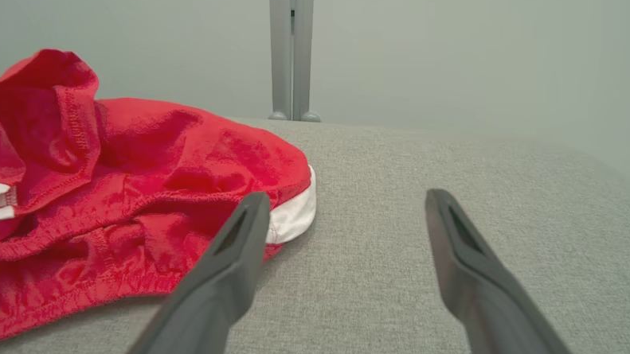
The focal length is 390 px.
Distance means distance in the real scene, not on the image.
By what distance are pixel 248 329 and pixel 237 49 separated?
0.610 m

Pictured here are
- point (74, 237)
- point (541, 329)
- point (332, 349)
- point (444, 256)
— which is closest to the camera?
point (541, 329)

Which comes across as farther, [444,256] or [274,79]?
[274,79]

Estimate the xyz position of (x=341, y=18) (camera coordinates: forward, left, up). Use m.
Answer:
(0.688, -0.047, 0.280)

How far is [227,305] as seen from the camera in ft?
0.267

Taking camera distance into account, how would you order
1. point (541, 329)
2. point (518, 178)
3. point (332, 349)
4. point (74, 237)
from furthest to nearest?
point (518, 178) > point (74, 237) > point (332, 349) > point (541, 329)

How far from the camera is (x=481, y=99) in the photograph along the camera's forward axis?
750mm

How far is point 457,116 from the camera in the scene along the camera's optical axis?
77.3 cm

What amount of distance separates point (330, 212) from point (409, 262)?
0.072m

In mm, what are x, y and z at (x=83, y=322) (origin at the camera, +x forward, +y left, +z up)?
(216, 125, -79)

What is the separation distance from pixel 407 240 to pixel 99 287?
19.5cm

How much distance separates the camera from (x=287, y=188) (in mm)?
267

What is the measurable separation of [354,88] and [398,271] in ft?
1.809

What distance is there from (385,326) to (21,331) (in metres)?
0.190

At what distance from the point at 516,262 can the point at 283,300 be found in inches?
6.48

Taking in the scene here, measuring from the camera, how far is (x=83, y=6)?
0.699 metres

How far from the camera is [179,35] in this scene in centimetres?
71.9

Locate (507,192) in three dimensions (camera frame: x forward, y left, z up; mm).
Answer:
(346, -174, -15)

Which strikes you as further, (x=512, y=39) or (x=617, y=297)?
(x=512, y=39)

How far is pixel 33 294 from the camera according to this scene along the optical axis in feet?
0.737

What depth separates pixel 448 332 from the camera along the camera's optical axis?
0.222m

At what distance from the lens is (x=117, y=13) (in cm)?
70.3

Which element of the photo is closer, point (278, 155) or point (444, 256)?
point (444, 256)
